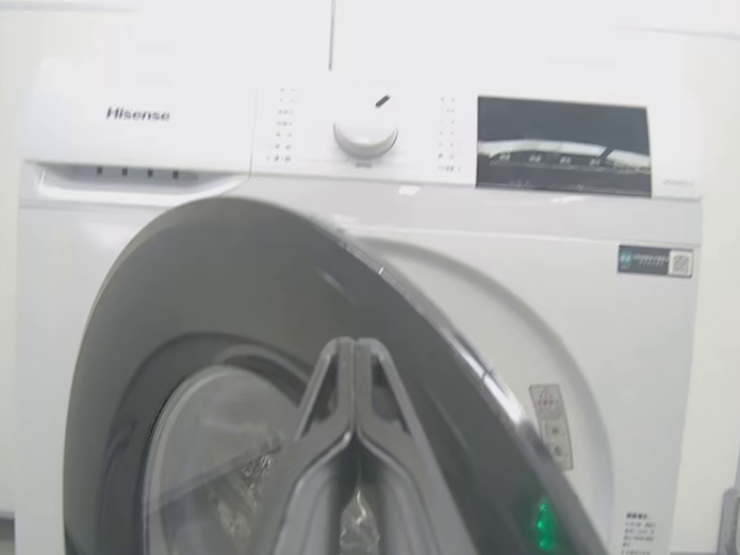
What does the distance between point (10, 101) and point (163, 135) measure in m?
0.796

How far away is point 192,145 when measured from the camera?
42.4 cm

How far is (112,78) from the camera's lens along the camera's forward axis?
424mm

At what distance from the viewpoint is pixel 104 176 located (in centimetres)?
42.2

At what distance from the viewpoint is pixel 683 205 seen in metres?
0.443

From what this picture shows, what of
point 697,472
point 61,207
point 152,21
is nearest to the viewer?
point 61,207

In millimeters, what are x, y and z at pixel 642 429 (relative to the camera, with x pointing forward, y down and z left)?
(445, 130, -232)

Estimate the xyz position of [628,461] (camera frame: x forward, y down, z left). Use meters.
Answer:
(0.445, 0.157, -0.221)

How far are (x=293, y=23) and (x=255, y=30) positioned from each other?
0.073m

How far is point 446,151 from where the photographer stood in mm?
436

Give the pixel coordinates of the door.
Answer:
(173, 331)

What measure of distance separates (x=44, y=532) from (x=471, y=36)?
1.020m

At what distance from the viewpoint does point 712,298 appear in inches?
43.58

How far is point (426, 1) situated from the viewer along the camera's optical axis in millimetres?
1004

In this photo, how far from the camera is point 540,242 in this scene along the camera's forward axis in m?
0.437

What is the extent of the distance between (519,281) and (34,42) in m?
1.045

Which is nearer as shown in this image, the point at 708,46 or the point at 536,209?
the point at 536,209

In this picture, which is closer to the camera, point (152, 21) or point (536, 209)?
point (536, 209)
